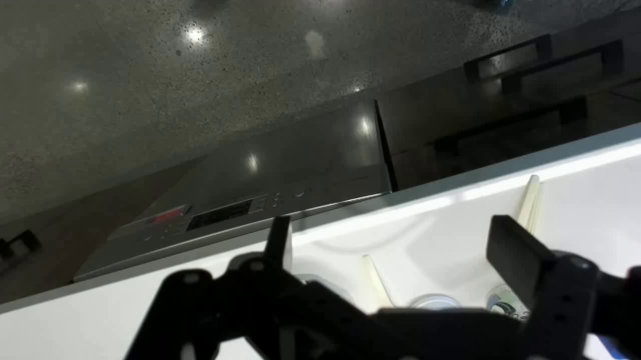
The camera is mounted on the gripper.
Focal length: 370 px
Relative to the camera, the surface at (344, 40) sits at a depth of one hundred twenty centimetres.
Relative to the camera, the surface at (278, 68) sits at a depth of one hundred twenty-six centimetres.
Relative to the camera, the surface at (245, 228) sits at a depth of fifty-seven centimetres.
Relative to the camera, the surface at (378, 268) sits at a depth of fifty-four centimetres.
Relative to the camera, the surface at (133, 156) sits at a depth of one hundred forty-four centimetres.
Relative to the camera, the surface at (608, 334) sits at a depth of twelve centimetres.
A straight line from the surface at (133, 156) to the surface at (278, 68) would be sixty-eight centimetres long.
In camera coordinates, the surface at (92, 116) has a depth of one hundred thirty-eight centimetres.
